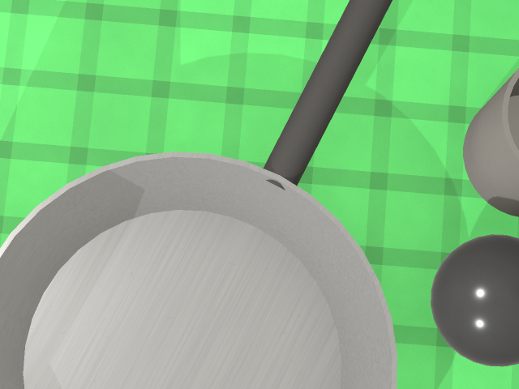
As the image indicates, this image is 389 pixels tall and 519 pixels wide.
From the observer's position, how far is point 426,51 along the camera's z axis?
695mm

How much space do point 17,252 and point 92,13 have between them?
0.162 meters

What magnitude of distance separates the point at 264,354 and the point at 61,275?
12.9 centimetres

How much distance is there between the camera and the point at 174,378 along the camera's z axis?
2.143 ft

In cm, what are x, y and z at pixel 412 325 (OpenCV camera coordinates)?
(9.1, 7.8, 66.7)

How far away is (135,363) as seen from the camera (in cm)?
65.4

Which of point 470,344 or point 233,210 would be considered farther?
point 233,210

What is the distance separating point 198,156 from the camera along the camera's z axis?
2.080 feet

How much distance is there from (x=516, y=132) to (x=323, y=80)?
0.441 ft

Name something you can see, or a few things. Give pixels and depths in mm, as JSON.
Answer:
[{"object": "ball", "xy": [480, 300], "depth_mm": 600}]

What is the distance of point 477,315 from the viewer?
0.601 m

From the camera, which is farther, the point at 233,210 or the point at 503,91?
the point at 233,210

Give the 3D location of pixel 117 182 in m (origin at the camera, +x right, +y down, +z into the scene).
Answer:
(-0.082, -0.007, 0.641)

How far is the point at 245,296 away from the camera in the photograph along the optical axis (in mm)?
662

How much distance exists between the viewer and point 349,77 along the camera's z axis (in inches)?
25.07

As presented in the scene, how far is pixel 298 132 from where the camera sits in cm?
63.3

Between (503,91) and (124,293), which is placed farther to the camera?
(124,293)

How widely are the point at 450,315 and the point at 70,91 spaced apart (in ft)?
0.869
